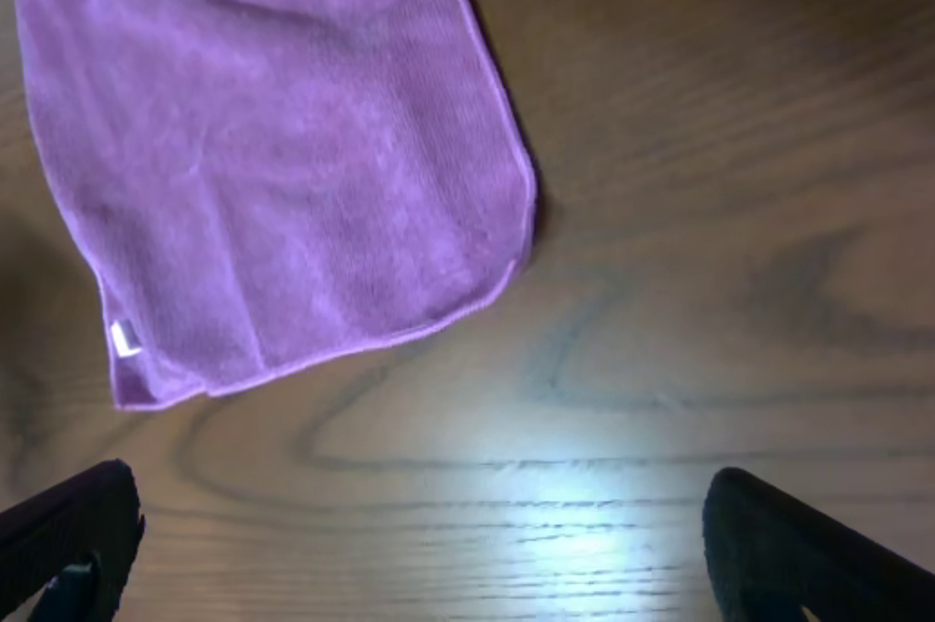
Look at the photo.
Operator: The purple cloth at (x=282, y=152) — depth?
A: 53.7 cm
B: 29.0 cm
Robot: B
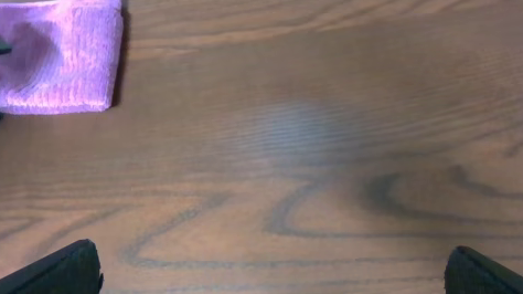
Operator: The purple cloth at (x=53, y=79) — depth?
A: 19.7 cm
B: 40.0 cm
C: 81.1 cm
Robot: B
